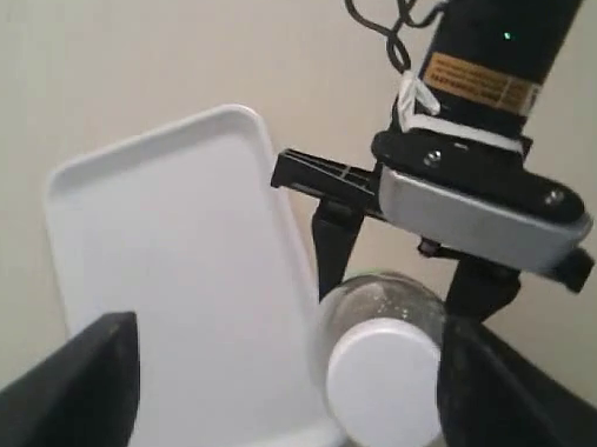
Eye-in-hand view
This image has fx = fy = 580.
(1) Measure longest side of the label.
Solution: around 50 mm
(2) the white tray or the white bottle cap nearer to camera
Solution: the white bottle cap
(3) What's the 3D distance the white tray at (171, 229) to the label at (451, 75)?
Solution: around 268 mm
